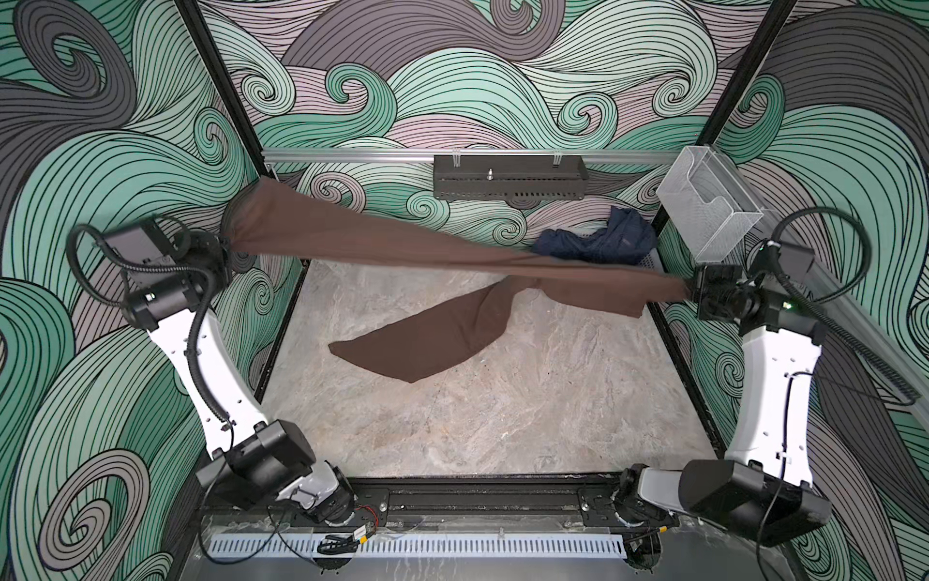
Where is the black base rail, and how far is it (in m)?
(375, 495), 0.757 m
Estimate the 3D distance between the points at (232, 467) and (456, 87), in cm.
87.6
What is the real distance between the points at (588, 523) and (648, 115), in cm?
98.4
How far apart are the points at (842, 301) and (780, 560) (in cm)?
51.7
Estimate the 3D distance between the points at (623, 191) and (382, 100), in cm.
76.4
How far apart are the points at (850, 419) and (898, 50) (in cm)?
60.5
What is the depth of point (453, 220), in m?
1.190
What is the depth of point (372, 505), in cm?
74.4
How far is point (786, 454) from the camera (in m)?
0.384
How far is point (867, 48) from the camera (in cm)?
59.6
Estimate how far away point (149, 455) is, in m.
0.647
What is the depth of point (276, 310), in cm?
109.9
